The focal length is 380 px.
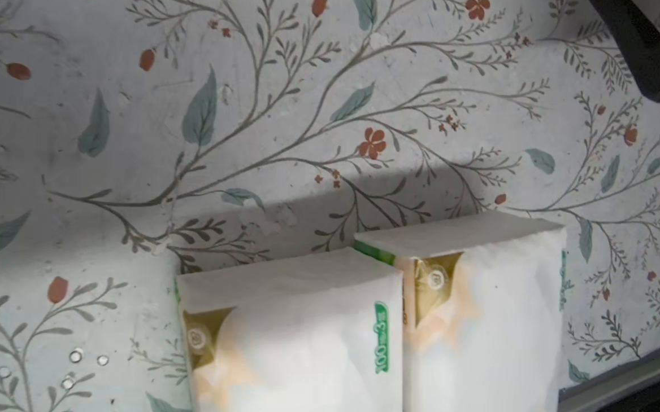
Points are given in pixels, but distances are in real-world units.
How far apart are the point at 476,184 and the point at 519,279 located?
0.066 meters

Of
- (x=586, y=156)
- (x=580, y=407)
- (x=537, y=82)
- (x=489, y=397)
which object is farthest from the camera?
(x=580, y=407)

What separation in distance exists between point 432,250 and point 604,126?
172mm

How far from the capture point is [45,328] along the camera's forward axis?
0.142 metres

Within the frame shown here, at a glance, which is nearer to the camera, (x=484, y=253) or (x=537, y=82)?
(x=484, y=253)

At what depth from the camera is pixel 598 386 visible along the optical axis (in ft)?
1.024

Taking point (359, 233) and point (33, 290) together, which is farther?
point (359, 233)

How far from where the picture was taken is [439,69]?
21.4 cm

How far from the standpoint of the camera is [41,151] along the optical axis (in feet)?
0.448

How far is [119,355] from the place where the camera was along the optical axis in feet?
0.513

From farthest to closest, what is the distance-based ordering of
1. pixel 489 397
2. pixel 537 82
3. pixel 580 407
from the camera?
1. pixel 580 407
2. pixel 537 82
3. pixel 489 397

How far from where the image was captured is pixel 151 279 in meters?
0.160

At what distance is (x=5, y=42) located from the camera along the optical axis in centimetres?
12.9

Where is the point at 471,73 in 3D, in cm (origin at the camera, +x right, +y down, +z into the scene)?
(7.1, -6.5, 22.3)

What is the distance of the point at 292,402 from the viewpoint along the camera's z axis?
0.444ft

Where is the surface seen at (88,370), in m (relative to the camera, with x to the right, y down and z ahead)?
(-0.110, 0.070, 0.151)

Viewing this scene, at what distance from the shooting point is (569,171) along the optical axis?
0.870 ft

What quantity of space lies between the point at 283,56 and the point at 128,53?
6.7 centimetres

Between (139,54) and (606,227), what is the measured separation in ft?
0.979

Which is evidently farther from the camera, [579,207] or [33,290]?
[579,207]

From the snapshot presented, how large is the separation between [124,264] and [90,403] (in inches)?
2.51

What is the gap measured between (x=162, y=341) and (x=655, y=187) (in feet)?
1.083

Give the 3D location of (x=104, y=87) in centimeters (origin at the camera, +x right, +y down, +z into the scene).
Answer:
(-9.3, -4.6, 14.5)
